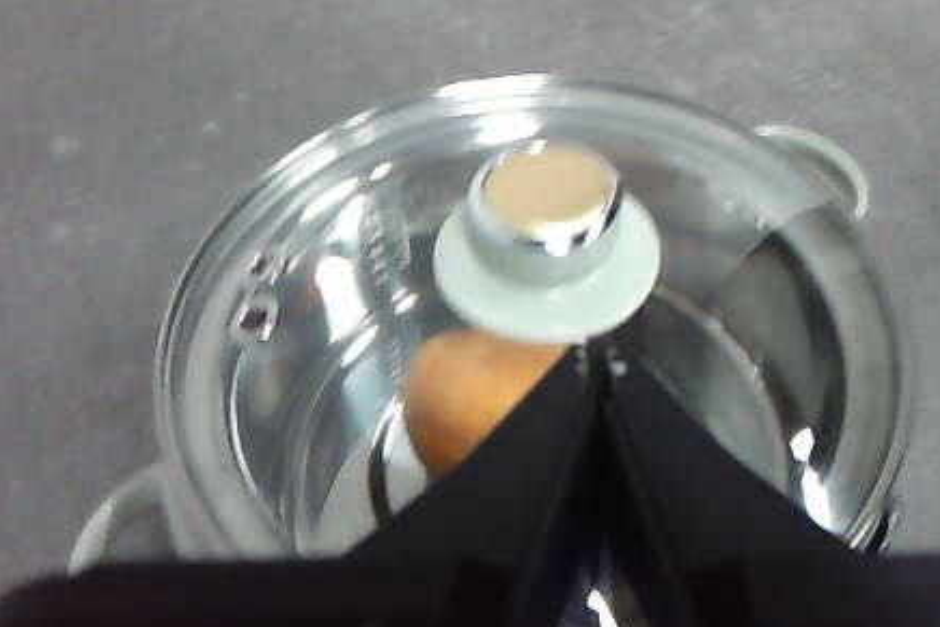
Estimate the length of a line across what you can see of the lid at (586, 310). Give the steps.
Real size ≈ 24.1 cm
Edge pixels: (167, 320), (884, 304)
Apparent size = sqrt((884 - 167)^2 + (320 - 304)^2) = 717 px
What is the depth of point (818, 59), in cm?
64.9
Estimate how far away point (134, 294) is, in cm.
50.2
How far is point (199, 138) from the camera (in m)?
0.58
